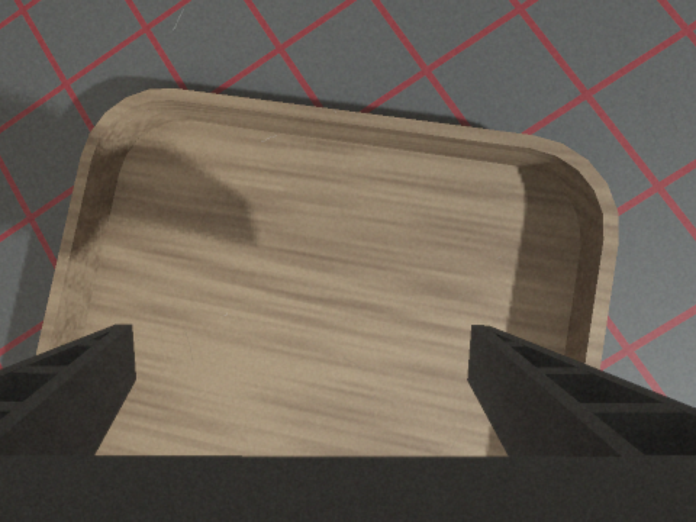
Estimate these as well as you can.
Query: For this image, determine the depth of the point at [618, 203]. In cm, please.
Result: 23.2 centimeters.
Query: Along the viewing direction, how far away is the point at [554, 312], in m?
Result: 0.226 meters.
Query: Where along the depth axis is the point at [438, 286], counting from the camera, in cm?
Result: 23.0 centimeters.
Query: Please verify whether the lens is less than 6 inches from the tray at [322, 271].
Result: No.
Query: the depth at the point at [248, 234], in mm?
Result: 238 millimeters.
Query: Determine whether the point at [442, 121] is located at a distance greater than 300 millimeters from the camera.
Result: No.
